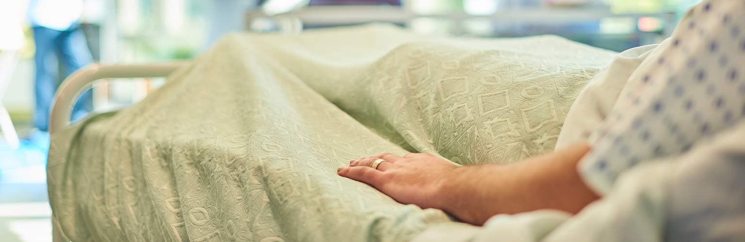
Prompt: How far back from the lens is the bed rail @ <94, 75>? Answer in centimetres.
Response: Looks like 294.0cm.

